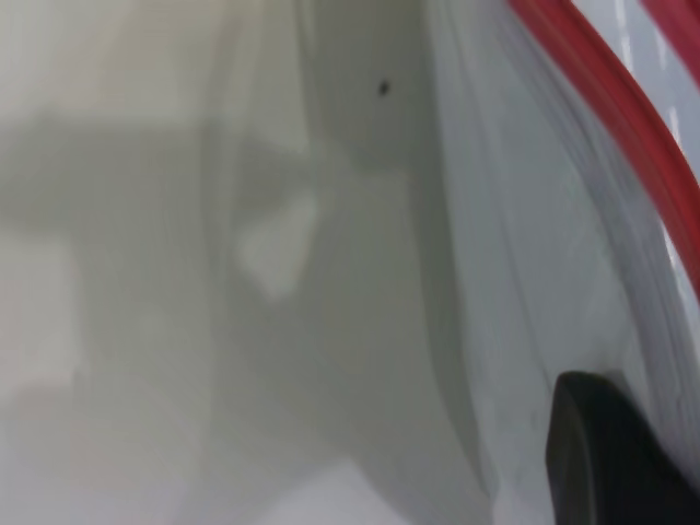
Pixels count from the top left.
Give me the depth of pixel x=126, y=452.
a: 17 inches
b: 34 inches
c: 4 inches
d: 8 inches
d
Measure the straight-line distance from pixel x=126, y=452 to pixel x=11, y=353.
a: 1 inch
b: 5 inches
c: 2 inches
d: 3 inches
c
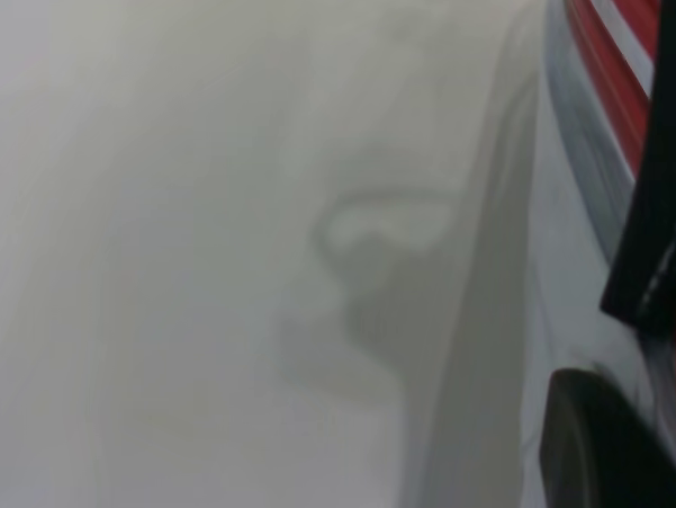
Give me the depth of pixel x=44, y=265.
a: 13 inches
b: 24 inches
a
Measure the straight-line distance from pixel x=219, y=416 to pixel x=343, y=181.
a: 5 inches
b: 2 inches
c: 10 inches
a
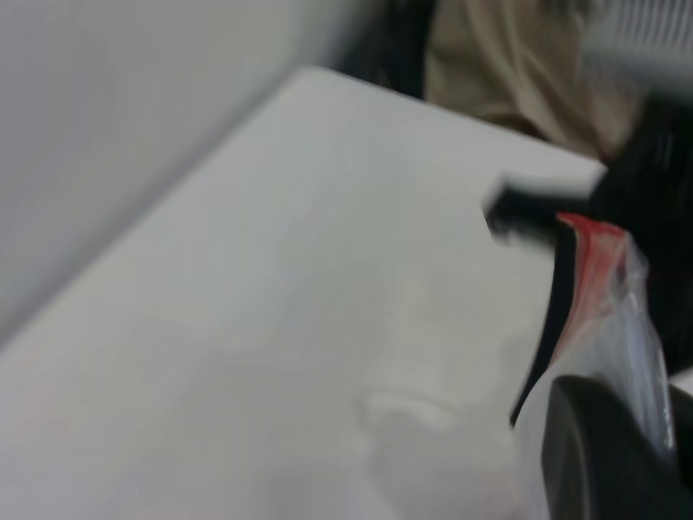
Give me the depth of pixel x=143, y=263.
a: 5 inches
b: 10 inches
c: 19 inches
c
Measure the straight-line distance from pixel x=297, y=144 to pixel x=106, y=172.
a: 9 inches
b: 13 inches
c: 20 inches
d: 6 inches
a
